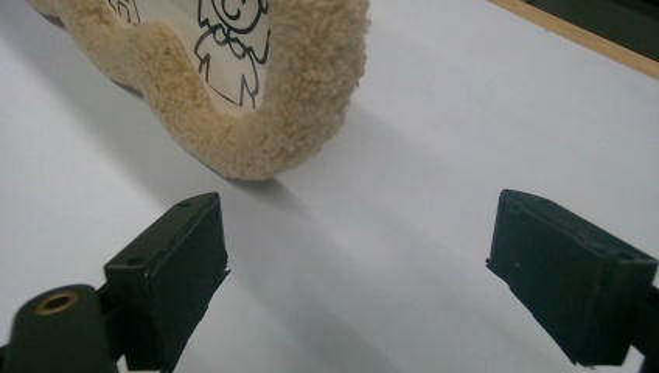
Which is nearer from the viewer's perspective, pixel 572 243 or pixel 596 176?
pixel 572 243

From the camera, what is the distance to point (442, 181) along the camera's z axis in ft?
0.648

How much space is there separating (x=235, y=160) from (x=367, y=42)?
6.93 inches

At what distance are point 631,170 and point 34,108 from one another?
0.372 metres

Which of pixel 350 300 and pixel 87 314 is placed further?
pixel 350 300

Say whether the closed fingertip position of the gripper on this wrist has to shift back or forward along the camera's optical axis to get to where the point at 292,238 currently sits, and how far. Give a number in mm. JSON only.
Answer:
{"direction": "forward", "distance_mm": 48}

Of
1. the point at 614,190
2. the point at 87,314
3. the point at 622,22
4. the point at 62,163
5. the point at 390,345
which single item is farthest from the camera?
the point at 622,22

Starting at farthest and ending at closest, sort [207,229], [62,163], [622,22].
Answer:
[622,22], [62,163], [207,229]

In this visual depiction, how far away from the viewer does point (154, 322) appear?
0.063 m

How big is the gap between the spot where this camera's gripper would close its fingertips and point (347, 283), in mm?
54

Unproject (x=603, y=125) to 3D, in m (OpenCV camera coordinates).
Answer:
(0.213, -0.047, 0.259)

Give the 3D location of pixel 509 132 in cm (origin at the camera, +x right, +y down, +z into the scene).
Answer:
(12.5, -3.7, 23.4)

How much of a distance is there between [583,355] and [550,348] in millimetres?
104

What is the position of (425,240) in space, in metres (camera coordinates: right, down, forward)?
(0.049, 0.027, 0.172)

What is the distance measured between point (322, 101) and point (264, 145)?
0.102 feet

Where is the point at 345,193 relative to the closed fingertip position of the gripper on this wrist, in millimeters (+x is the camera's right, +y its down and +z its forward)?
(0, -3, 68)

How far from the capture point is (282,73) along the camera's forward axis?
112 mm

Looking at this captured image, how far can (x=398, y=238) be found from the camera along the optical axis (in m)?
0.170

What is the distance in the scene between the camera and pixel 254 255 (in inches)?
5.98

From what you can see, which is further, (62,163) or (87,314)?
(62,163)

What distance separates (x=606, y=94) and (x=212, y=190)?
32.9 cm

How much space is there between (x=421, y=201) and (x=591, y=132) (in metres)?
0.165

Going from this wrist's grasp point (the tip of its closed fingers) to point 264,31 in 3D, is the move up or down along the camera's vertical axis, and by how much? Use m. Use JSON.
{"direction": "up", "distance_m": 0.070}

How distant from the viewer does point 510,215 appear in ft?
0.281

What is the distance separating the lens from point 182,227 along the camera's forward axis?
75mm

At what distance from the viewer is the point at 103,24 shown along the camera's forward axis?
19.3 cm

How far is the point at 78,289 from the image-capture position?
0.204 feet
